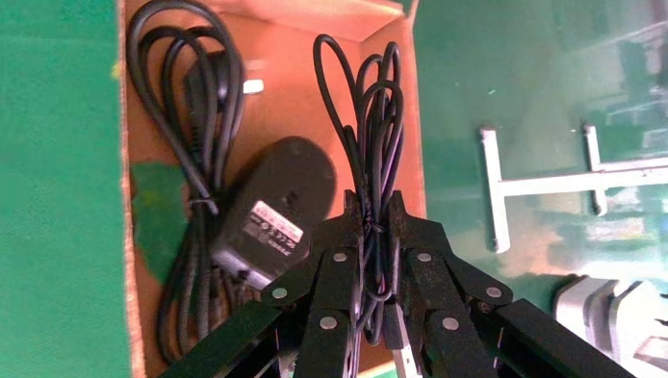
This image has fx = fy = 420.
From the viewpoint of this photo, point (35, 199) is 22.0 centimeters away.
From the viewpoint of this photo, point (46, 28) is 23.2 centimeters away.
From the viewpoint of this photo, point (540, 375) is 8.4 centimeters away.
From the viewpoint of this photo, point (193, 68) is 26.3 centimeters away.
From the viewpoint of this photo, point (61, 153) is 22.9 centimeters away.
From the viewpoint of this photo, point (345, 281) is 10.3 centimeters away.
